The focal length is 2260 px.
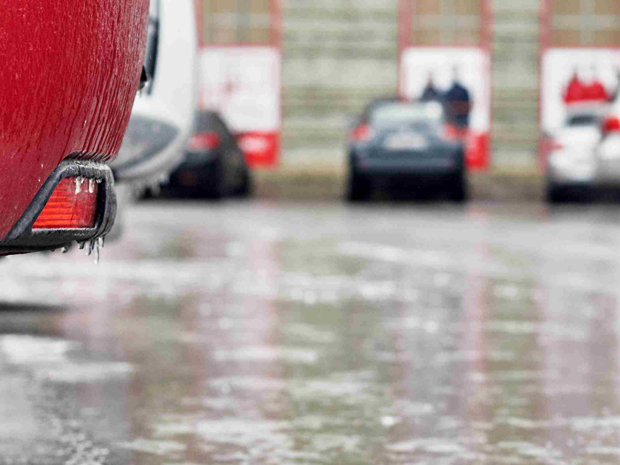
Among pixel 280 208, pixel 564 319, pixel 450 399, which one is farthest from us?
pixel 280 208

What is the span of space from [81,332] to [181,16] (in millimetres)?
2507

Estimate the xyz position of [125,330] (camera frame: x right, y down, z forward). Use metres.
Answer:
(-0.80, 0.43, 9.80)

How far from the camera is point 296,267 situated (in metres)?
14.9

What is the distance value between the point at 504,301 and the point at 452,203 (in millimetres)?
18939

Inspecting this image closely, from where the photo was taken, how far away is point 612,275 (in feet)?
46.8

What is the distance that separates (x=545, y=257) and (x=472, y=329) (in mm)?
6533

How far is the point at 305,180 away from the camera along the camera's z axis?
36998mm

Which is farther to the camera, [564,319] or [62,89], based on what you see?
[564,319]

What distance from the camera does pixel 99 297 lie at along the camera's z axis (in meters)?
11.8

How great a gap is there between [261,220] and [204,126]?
6974 millimetres

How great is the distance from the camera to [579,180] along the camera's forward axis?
1093 inches

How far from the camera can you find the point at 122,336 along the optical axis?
31.1ft

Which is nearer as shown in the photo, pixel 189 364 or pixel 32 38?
pixel 32 38

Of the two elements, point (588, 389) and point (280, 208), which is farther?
point (280, 208)

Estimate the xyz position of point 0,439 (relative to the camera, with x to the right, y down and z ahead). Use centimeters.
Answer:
(-85, 57, 617)

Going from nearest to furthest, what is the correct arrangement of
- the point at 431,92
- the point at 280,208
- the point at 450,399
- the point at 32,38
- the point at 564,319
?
the point at 32,38
the point at 450,399
the point at 564,319
the point at 280,208
the point at 431,92

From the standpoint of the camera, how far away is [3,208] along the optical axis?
381 cm

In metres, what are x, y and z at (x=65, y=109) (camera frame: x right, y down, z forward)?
(-0.41, -0.21, 3.83)

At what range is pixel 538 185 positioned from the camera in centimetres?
3628

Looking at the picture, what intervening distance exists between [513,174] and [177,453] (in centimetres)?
3123

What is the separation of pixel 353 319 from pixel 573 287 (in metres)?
2.77

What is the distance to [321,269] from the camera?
14.7 m
